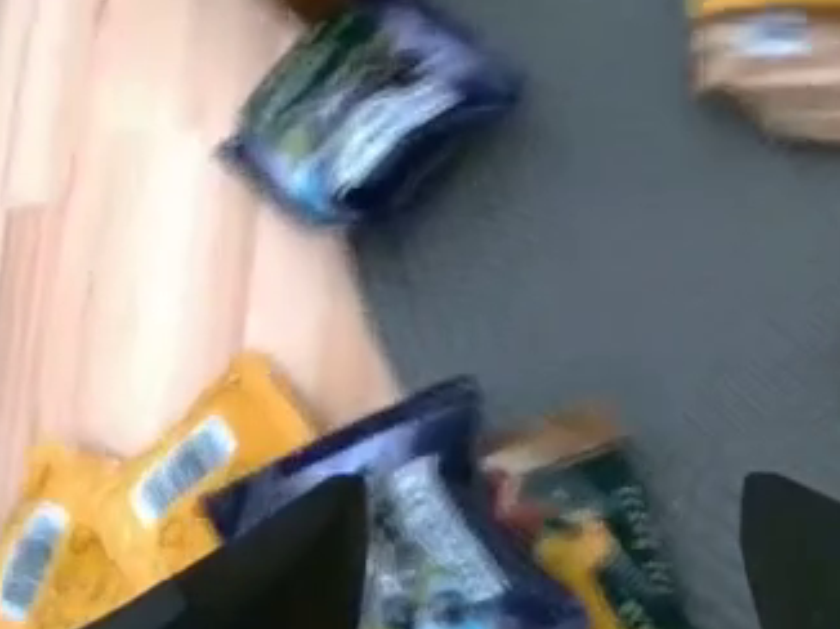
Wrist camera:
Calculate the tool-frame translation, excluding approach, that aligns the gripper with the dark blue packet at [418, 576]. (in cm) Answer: Left by 2.4 cm, down by 4.4 cm
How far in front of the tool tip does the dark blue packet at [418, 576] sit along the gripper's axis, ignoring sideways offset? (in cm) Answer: 5.2 cm
